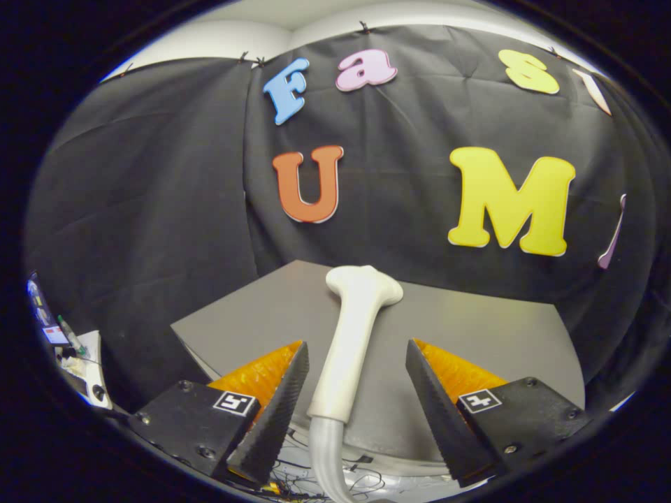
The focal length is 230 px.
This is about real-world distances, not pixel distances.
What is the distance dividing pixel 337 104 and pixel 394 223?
20.56 inches

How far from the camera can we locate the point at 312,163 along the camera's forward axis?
0.740 meters

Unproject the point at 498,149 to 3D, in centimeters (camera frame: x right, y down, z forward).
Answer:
(43.2, -32.7, 43.1)

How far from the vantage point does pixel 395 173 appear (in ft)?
2.011

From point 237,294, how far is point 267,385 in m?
0.302

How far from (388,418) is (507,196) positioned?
25.07 inches

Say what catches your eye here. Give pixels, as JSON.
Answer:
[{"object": "black cloth wall", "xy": [151, 209]}]

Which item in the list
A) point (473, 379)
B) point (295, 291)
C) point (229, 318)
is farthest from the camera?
point (295, 291)

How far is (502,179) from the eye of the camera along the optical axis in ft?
1.493

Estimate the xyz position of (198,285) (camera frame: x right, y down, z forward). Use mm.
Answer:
(-561, 153, 784)

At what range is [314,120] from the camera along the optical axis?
0.677m

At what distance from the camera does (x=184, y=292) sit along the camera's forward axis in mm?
728

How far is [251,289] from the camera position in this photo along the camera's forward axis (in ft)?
1.236

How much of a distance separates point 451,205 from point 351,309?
500 millimetres

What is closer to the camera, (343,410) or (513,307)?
(343,410)

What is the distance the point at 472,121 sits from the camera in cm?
43.7

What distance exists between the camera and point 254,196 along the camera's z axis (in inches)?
34.17

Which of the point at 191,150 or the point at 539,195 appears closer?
the point at 539,195
